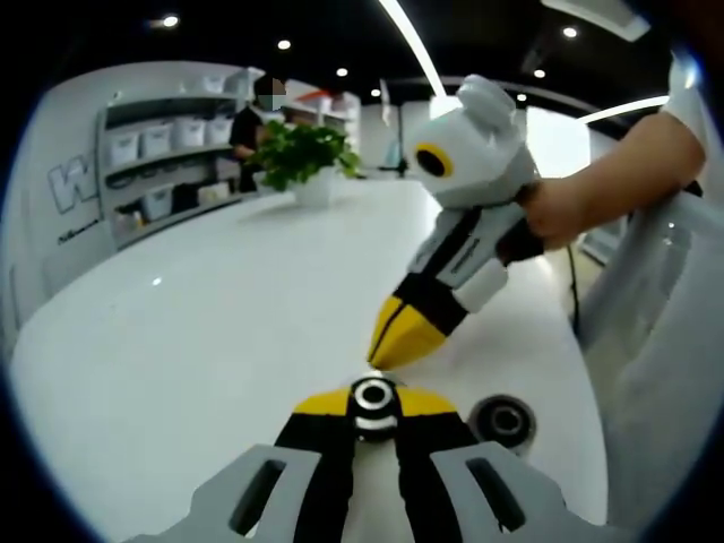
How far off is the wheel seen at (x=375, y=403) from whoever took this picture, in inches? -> 4.5 inches
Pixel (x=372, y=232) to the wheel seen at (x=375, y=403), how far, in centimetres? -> 37.4 centimetres
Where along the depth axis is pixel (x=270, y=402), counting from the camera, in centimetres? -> 13.4 centimetres
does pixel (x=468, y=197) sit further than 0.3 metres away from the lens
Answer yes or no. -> No
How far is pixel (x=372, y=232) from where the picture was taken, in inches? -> 18.0 inches
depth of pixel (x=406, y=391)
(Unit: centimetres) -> 10.1 centimetres
